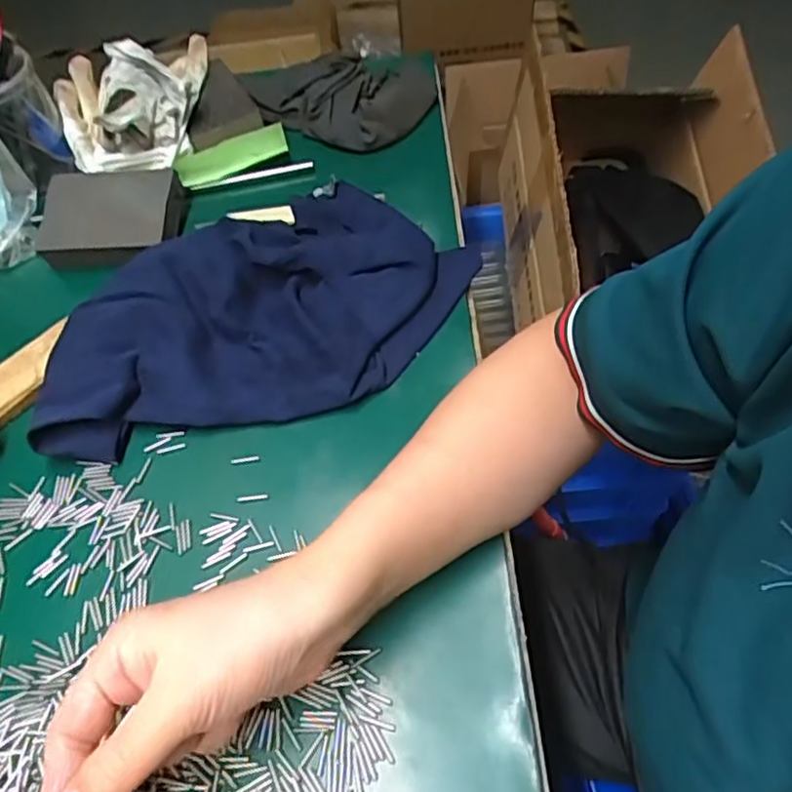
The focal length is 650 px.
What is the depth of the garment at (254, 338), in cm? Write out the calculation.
Endpoints: (39, 394), (480, 257)
Actual span ≈ 31.5 cm
Apparent span = sqrt((480 - 39)^2 + (394 - 257)^2) = 462 px
Distance from the camera = focal length * actual span / apparent span = 650 * 31.5 / 462 = 44.3 cm
